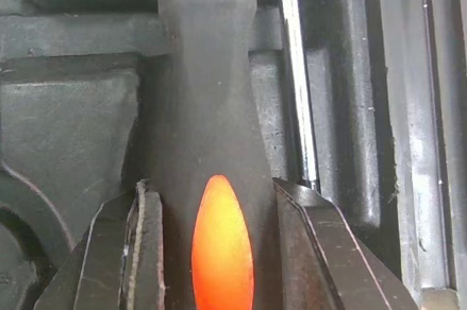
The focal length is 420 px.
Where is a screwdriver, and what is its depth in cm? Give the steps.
Pixel: (209, 172)
Opposite edges: (148, 156), (264, 145)
Size in pixels = sqrt((264 - 148)**2 + (156 - 145)**2) = 117 px
Actual size ~ 2.5 cm
Distance = focal length * actual size / size in pixels = 420 * 2.5 / 117 = 9.0 cm
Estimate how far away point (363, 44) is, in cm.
10.1
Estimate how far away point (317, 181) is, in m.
0.103
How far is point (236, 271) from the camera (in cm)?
7.9
